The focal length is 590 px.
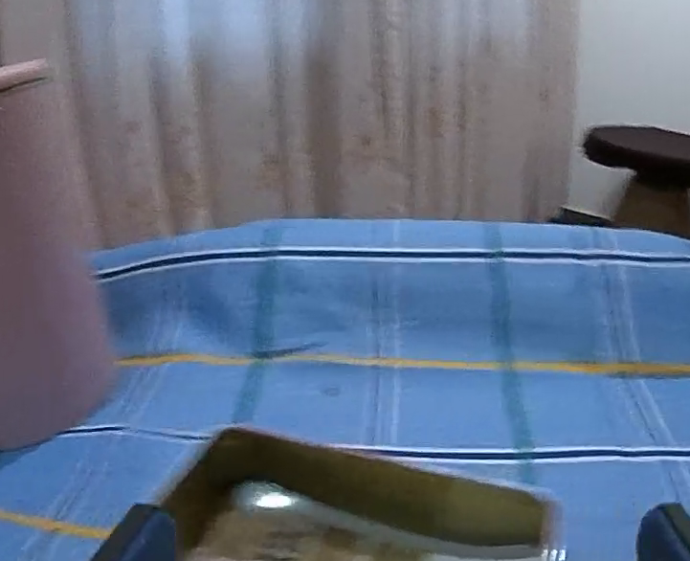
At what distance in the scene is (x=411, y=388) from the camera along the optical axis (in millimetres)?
338

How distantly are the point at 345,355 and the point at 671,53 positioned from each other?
2369 mm

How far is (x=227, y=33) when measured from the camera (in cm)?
110.3

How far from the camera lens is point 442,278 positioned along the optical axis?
0.379 metres

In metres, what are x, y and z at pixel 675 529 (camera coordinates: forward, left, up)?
(0.085, -0.059, -0.044)

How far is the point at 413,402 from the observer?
0.326 meters

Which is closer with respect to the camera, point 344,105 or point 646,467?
point 646,467

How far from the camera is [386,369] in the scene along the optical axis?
0.354m

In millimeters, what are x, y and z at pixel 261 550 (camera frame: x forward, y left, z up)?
(232, 38, -115)

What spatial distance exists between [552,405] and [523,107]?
1.947 m

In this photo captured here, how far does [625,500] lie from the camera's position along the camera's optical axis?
0.242 m

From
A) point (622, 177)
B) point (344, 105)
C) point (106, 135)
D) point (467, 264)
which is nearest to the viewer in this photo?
point (467, 264)

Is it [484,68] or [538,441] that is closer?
[538,441]

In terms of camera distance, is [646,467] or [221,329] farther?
[221,329]

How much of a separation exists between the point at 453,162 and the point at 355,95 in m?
0.562

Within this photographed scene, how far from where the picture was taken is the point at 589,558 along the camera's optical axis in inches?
8.42

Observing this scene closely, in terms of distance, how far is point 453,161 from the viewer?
1.792 metres

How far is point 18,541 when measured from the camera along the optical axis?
0.234 meters

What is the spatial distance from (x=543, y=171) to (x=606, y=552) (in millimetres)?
2262

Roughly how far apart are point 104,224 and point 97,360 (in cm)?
72.9

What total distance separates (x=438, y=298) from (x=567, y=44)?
2.245 metres

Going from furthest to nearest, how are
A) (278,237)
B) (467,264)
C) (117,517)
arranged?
(278,237), (467,264), (117,517)

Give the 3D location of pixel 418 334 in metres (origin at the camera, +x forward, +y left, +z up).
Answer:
(0.368, -0.047, -0.034)
